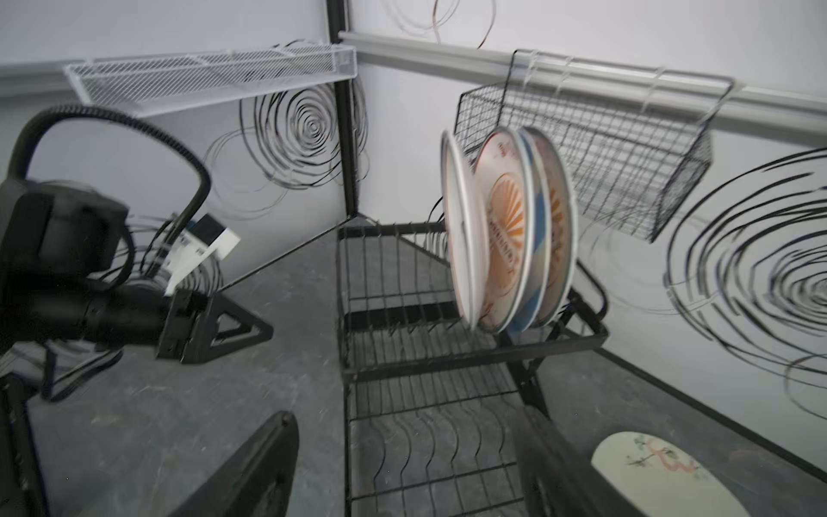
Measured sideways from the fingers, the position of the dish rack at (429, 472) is 0.037 m right.
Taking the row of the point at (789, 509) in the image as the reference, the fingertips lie above it.
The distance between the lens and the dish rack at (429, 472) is 0.387 m.
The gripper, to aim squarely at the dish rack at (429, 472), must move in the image down.
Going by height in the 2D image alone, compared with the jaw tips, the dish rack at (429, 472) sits lower.
